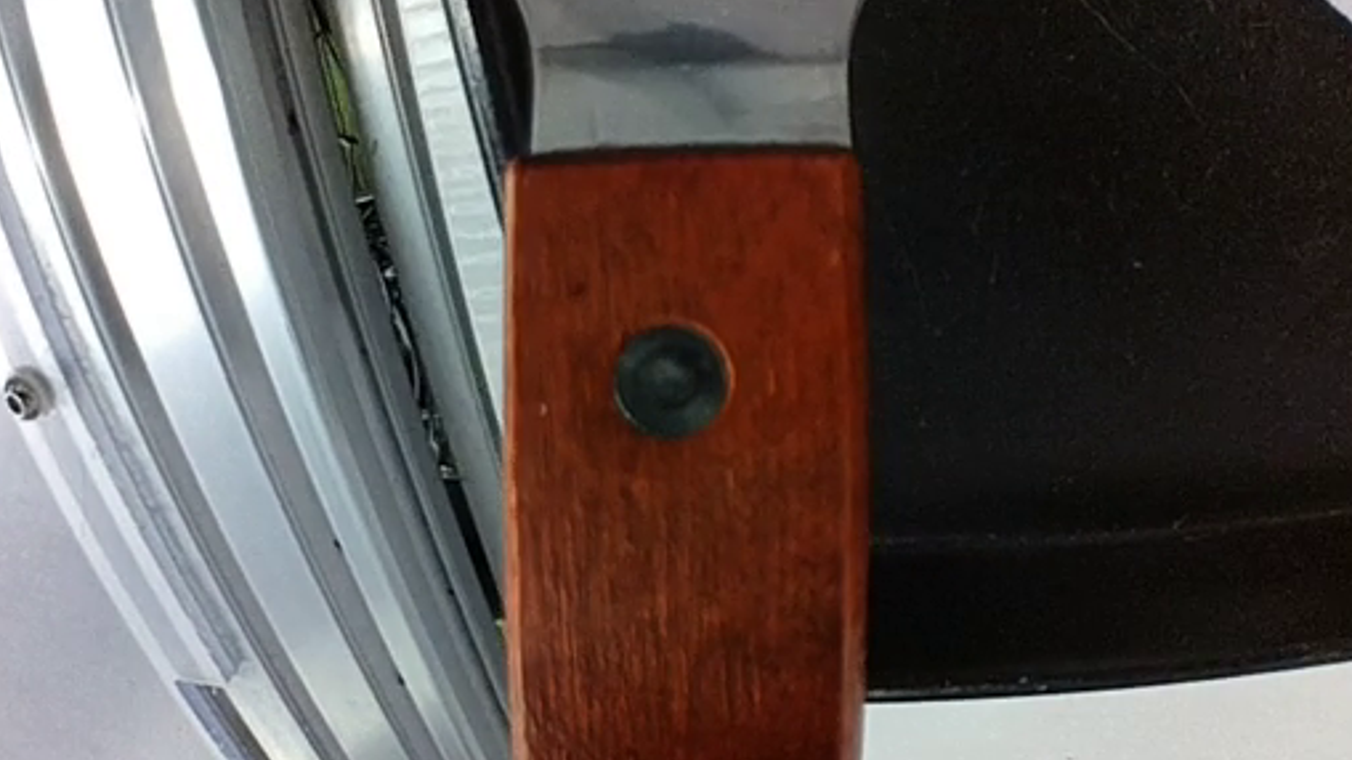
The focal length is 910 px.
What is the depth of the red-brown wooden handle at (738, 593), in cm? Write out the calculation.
True size: about 2.3 cm
Edges: (507, 597), (863, 592)
Size in pixels = sqrt((863 - 507)^2 + (597 - 592)^2) = 356 px
Distance from the camera = focal length * true size / size in pixels = 910 * 2.3 / 356 = 5.9 cm
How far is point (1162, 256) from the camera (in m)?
0.12
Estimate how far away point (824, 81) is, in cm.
6.1
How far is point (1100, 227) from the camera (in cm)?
12.3
